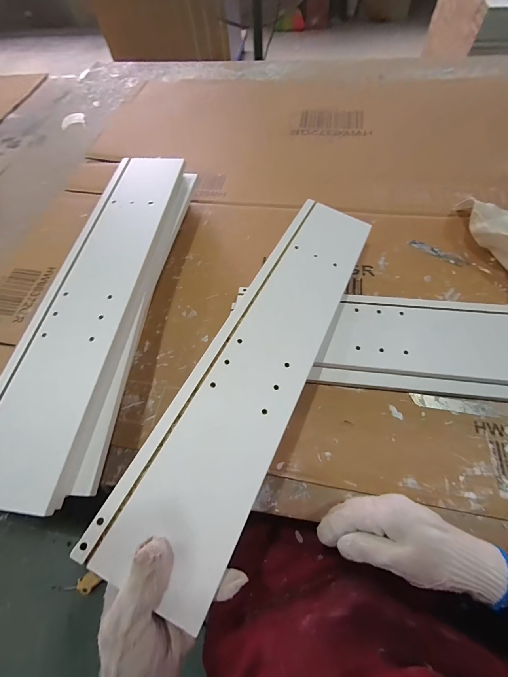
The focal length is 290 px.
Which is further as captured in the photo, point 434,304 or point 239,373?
point 434,304

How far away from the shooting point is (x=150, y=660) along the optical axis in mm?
215

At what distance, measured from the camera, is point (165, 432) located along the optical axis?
0.977 feet

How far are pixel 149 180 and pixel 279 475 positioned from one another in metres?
0.505

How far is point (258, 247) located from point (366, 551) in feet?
1.540

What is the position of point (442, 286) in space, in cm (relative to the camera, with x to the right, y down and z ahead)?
(30.7, -8.5, 47.3)

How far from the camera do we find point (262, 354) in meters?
0.351

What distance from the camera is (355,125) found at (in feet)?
2.320

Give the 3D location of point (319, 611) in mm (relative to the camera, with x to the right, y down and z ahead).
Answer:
(69, 285, 304)

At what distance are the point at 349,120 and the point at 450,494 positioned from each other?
31.84 inches

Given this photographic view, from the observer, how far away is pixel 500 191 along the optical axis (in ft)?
1.815

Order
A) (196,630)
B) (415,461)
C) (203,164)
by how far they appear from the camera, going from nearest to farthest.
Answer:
(196,630) < (415,461) < (203,164)

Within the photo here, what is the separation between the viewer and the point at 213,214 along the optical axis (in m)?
0.590

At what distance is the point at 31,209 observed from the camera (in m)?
0.630

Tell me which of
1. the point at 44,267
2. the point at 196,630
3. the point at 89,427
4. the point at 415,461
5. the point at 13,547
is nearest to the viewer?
the point at 196,630

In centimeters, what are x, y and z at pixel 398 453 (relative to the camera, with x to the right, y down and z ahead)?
(18.0, 14.3, 36.2)

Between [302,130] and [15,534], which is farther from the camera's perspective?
[15,534]

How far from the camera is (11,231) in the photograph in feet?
1.973

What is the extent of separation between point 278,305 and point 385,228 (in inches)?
11.87

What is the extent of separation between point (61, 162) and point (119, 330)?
63.4cm

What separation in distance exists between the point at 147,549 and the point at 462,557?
0.260 meters

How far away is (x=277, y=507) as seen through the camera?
0.346 meters

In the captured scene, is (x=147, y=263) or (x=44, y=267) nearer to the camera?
(x=147, y=263)
